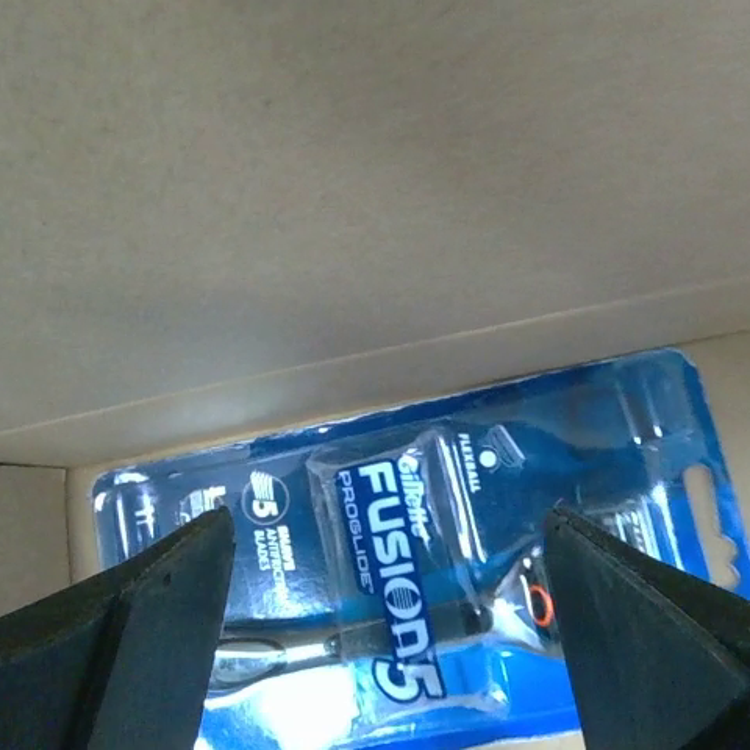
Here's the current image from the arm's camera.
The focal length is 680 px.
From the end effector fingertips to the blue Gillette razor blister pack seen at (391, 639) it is 0.082 m.
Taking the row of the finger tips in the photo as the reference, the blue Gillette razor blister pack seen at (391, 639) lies below it.
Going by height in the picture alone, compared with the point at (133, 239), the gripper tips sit lower.
